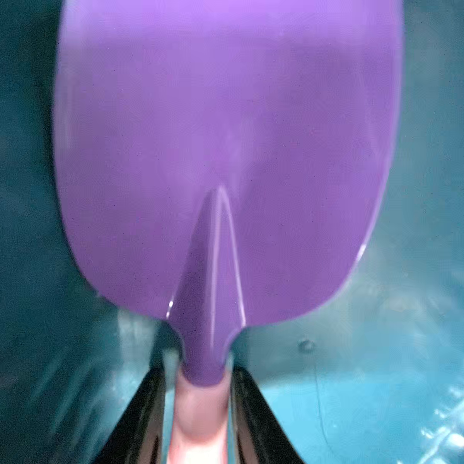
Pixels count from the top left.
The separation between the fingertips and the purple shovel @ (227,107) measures 8.6 cm.
